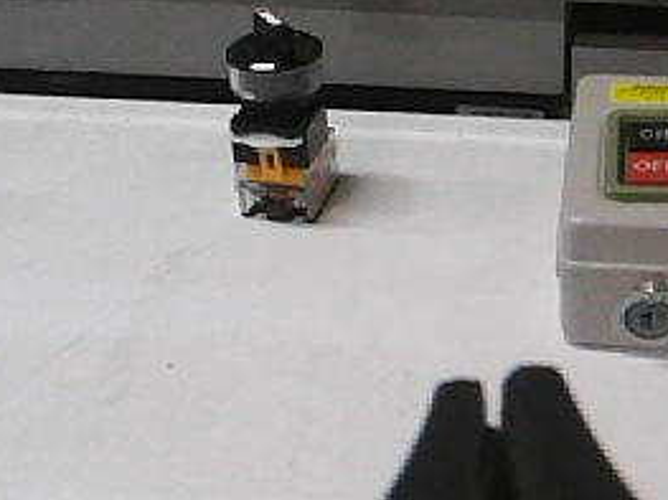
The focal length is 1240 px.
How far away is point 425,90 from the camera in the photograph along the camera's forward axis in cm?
54.7

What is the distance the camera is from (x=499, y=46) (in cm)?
52.7

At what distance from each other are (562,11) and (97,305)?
0.718 feet

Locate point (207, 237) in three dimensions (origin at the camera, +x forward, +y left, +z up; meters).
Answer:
(0.477, 0.047, 0.005)

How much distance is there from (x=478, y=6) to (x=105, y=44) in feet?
0.566

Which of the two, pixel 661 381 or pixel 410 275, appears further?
pixel 410 275

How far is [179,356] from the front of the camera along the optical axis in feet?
1.379

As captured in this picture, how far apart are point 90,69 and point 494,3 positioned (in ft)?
0.627

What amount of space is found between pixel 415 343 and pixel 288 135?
93mm

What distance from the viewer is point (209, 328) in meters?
0.430

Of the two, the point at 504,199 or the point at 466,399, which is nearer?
the point at 466,399

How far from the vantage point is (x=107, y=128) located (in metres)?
0.555

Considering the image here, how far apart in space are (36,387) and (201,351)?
0.166 ft

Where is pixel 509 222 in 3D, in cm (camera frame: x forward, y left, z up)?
(46.8, -6.6, 1.0)

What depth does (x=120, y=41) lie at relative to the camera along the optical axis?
57.1cm

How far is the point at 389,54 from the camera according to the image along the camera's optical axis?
0.541 metres

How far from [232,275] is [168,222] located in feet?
0.151

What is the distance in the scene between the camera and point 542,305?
0.424m

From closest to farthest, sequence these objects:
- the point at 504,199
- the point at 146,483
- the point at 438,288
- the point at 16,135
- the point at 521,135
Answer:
the point at 146,483
the point at 438,288
the point at 504,199
the point at 521,135
the point at 16,135

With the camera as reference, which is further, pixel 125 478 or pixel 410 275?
pixel 410 275

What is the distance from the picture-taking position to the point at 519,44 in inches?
20.60

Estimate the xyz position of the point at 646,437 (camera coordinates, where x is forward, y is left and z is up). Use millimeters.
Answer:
(367, -92, -56)

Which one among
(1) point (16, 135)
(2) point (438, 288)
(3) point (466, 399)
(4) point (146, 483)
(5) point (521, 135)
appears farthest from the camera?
(1) point (16, 135)
